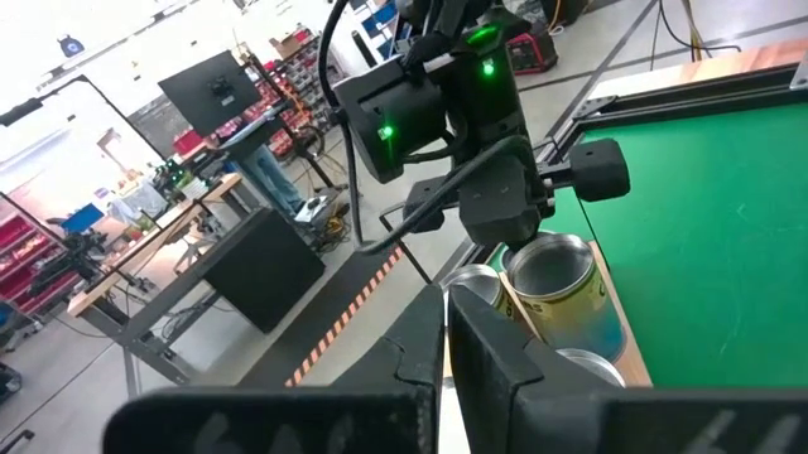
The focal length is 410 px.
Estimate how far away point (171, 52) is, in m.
4.478
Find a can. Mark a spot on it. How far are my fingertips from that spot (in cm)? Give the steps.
Where the fingertips would meet: pixel (445, 302), depth ≈ 11.0 cm
Can: pixel (553, 275), depth ≈ 30.6 cm
Ahead = object depth − fingertip depth = 30.6 − 11.0 = 19.6 cm
Right of the fingertips ≈ 9.9 cm
Down from the fingertips ≈ 1.5 cm
Distance = √(ahead² + right² + down²) = √(19.6² + 9.9² + 1.5²) = 22.0 cm
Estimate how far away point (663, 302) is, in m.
0.398
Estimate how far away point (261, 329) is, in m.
2.565
